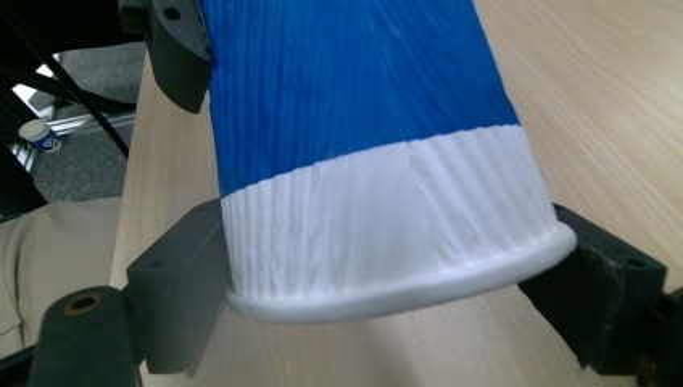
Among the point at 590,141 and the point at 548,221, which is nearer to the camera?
the point at 548,221

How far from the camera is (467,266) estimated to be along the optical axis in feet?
0.203

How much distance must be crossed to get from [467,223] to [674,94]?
0.983 feet

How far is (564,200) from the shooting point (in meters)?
0.205

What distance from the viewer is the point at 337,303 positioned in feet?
0.206

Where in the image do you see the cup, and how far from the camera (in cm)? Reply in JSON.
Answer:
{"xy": [355, 121], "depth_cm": 6.4}

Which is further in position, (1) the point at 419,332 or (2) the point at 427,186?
(1) the point at 419,332

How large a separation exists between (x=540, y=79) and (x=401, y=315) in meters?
0.217

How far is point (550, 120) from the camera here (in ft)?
0.801

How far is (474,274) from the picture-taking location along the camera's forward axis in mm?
61

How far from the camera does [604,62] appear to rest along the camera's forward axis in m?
0.278

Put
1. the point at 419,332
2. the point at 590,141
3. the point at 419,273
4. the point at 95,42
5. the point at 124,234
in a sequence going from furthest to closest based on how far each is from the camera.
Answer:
the point at 95,42 > the point at 590,141 > the point at 124,234 > the point at 419,332 > the point at 419,273

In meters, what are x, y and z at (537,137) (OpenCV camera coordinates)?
(0.133, -0.037, 0.236)

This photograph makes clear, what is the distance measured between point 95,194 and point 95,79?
0.577 metres

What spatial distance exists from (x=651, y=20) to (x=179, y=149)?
0.411m

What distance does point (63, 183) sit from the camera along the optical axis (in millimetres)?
1101

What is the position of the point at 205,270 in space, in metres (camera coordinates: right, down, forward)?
(-0.029, 0.017, 0.075)

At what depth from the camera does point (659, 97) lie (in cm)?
25.2
